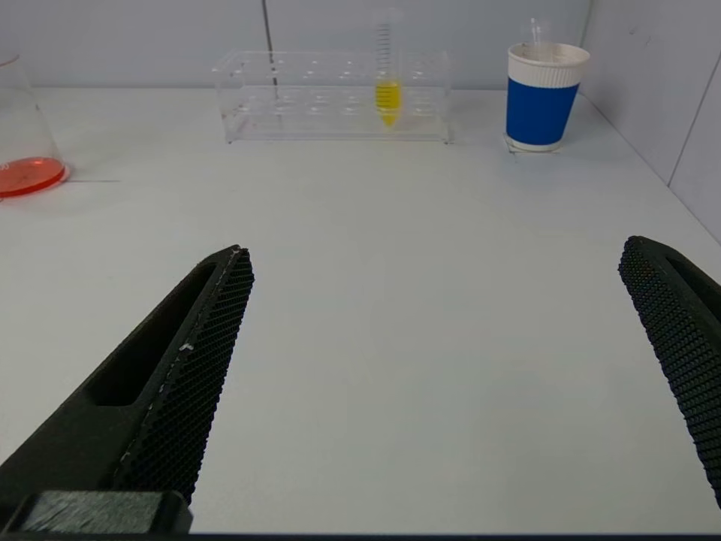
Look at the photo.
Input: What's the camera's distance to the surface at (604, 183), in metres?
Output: 0.436 metres.
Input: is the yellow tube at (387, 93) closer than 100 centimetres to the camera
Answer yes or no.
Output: Yes.
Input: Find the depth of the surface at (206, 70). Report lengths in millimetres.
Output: 669 millimetres.
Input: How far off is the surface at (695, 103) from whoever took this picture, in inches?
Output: 15.2 inches.
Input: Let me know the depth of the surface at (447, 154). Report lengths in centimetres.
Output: 49.4 centimetres.
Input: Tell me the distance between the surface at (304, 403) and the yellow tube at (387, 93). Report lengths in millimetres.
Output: 351 millimetres.
